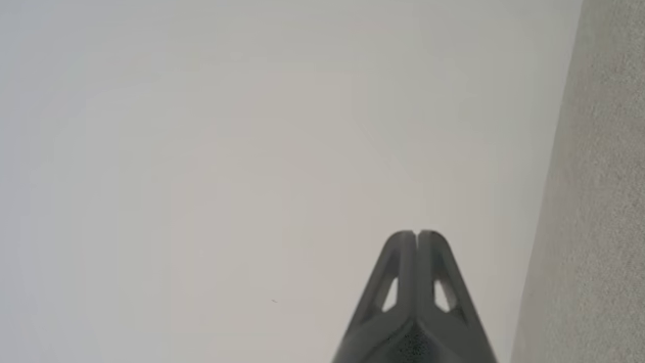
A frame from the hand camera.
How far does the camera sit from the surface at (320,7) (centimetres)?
roughly 50.9 centimetres
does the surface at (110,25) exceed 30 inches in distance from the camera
no
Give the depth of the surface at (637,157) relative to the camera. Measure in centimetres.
roughly 24.7 centimetres
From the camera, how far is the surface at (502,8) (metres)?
roughly 0.495 metres
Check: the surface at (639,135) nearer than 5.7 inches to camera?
no
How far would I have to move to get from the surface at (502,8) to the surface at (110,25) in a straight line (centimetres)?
roughly 39.0 centimetres
